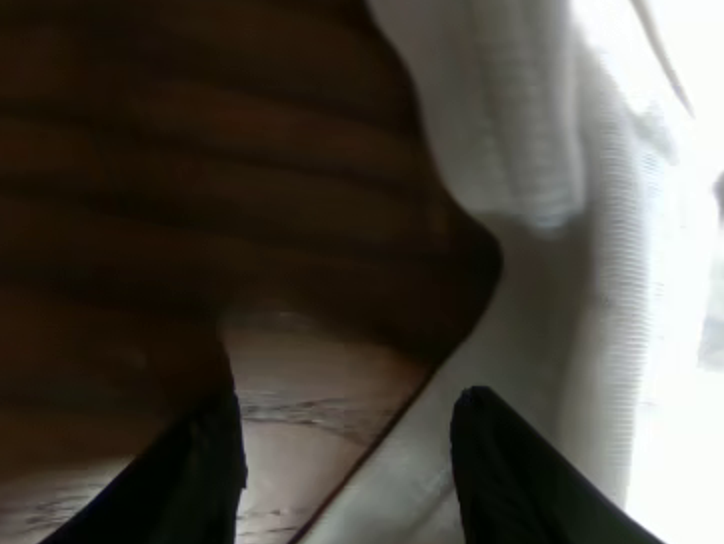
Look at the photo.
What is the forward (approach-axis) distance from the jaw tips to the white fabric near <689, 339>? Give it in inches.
1.0 in

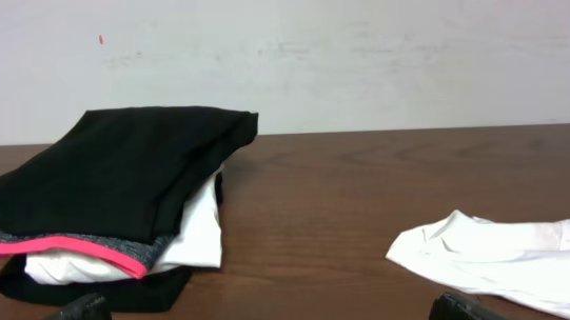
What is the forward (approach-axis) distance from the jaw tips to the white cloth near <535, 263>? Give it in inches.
7.2 in

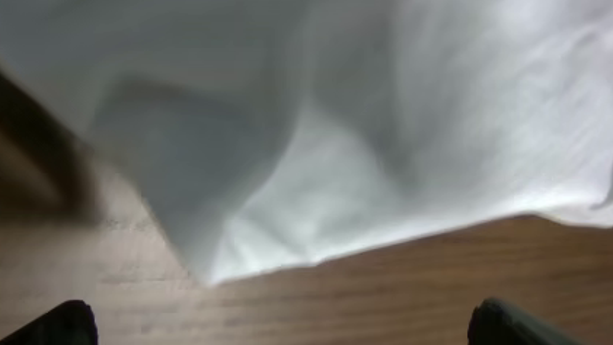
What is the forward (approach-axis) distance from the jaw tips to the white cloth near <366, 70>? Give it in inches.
1.6 in

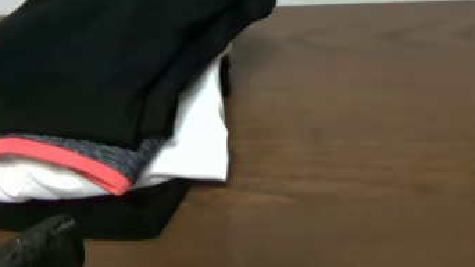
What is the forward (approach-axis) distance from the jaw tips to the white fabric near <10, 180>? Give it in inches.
6.2 in

